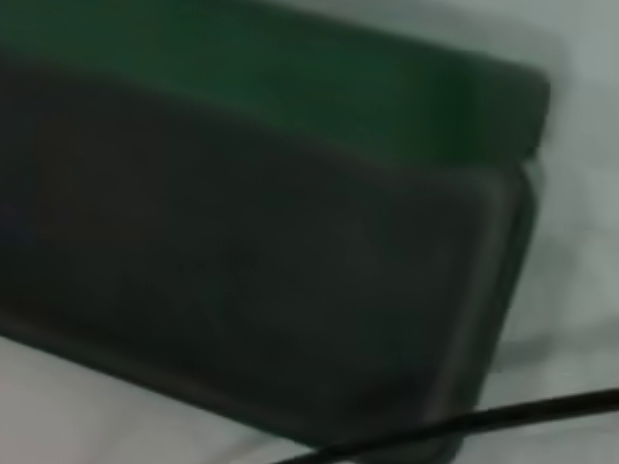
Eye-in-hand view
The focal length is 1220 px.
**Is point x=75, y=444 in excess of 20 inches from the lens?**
no

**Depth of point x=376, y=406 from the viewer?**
10.1 inches

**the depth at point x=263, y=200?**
10.7 inches

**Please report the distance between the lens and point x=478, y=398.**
9.9 inches

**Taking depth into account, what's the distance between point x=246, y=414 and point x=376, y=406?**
1.1 inches

